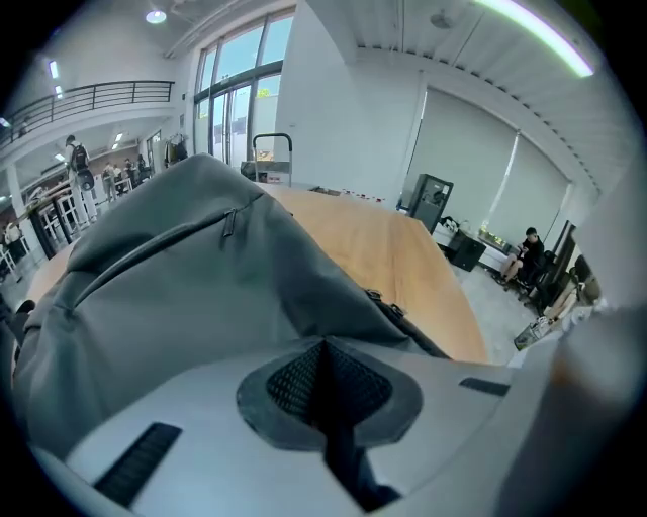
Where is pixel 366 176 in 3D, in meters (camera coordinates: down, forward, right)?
(-1.391, 2.258, 0.727)

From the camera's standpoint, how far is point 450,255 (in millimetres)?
2024

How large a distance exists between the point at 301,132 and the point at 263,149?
0.998m

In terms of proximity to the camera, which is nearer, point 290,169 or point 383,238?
point 383,238

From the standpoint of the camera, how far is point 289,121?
2143 mm

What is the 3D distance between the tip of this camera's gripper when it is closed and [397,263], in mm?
236

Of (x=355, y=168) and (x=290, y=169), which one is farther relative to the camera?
(x=355, y=168)

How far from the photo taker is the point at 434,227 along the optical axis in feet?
5.713

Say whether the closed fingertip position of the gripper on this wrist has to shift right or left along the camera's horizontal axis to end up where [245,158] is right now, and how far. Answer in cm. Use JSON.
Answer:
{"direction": "left", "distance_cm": 185.7}

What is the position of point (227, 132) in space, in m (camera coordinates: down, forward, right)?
(-3.233, 2.790, -2.365)

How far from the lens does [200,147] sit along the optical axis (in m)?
3.222

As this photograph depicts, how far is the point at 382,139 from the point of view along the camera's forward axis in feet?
6.177

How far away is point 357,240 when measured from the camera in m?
0.343

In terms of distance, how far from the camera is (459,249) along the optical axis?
72.25 inches

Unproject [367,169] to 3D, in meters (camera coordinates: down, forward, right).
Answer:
(-1.487, 2.194, 0.733)

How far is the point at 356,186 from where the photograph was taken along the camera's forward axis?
239.8cm

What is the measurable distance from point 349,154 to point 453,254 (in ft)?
7.586

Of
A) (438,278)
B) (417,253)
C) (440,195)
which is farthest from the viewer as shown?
(440,195)

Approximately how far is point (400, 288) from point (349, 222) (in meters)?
0.252

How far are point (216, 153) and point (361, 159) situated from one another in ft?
12.874

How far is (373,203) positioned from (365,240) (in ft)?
7.943

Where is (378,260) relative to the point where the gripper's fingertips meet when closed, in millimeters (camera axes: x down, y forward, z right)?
(-55, 180, 103)

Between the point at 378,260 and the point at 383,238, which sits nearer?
the point at 378,260

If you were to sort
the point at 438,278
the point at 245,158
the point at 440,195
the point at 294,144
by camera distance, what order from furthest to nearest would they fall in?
the point at 245,158 > the point at 294,144 > the point at 440,195 > the point at 438,278

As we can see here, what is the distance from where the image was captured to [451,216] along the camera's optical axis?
84.32 inches

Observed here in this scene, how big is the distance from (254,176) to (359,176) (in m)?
1.980
